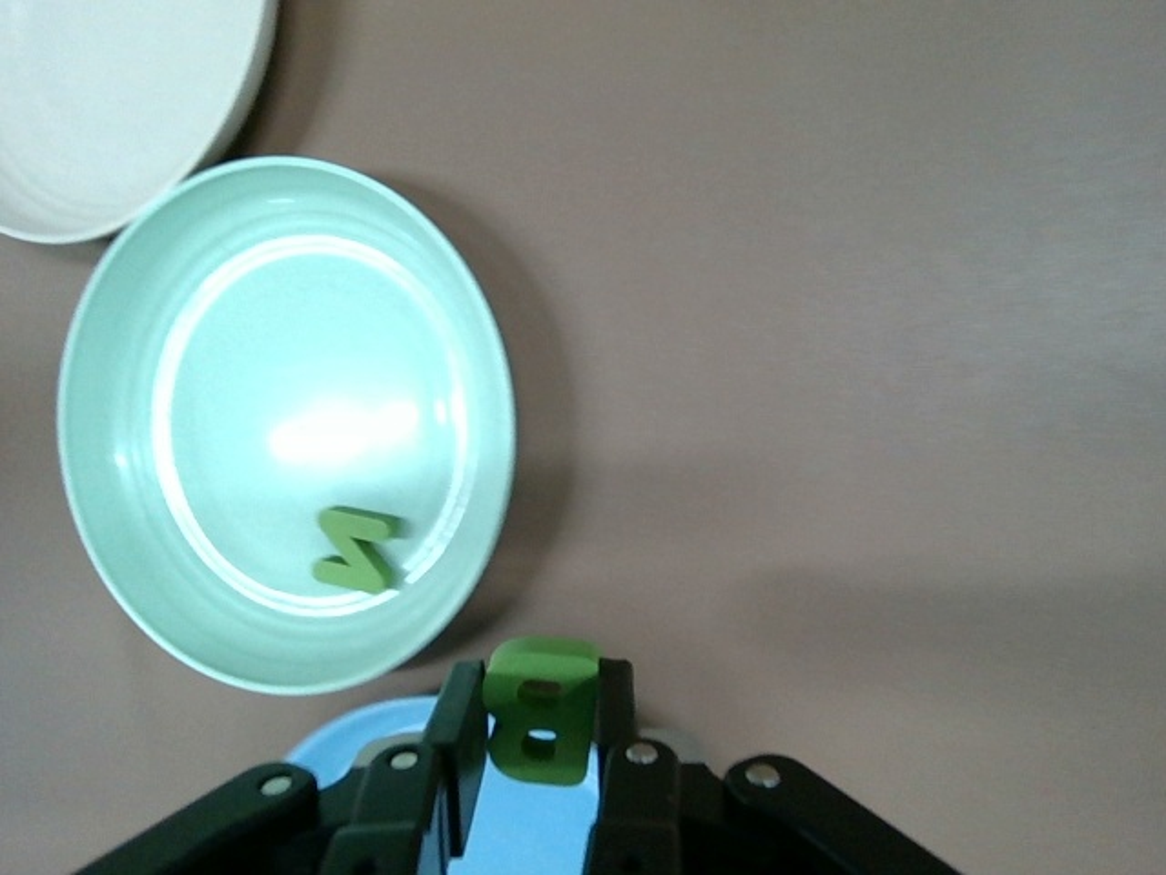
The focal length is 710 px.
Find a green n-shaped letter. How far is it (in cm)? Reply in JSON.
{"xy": [354, 529], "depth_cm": 26.9}
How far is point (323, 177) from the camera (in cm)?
25.1
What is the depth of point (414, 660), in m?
0.279
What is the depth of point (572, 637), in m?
0.261
